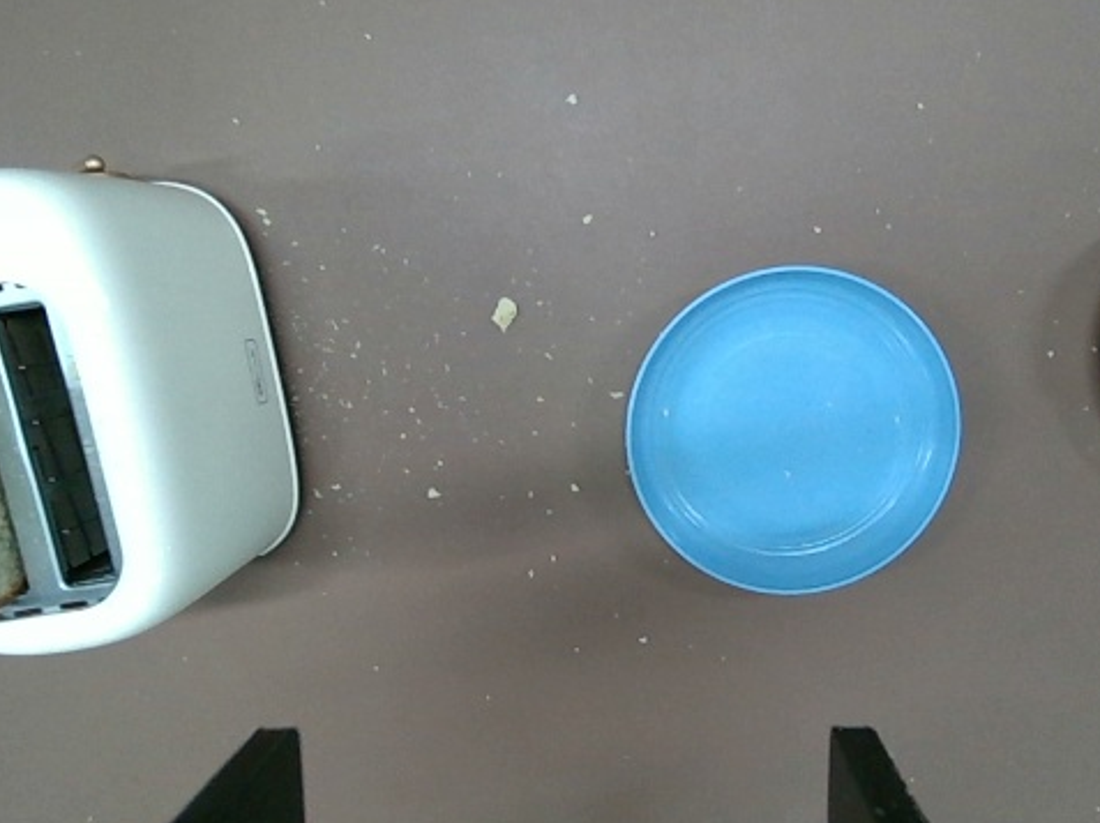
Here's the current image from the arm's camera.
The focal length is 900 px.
Turning the picture 90 degrees clockwise into portrait, which half would hold the toaster, the bottom or top?
Top
Which border of the image, right or left, is farther from the toaster?
Right
Suppose two copies of the plate at <794, 409> slid sideways at the same speed in opposite directions. Which way, left or right, is the one that exits the photo last going?
Left
